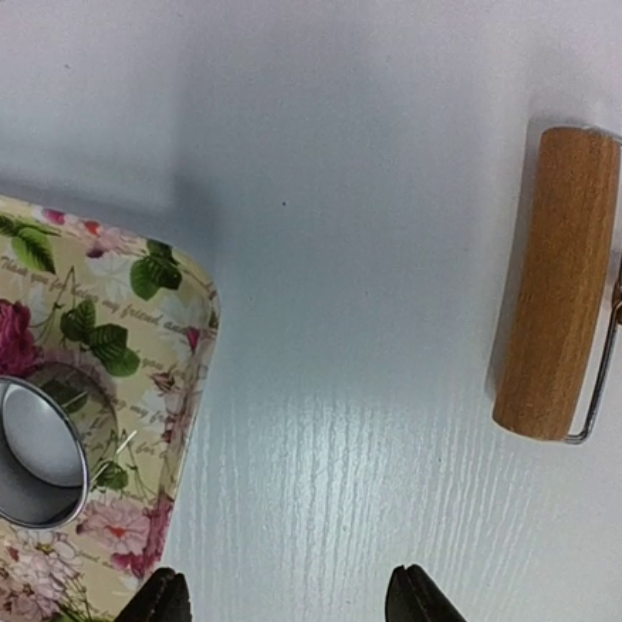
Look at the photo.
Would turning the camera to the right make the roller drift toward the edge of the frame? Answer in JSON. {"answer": "no"}
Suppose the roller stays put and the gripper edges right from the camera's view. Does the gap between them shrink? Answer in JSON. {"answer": "yes"}
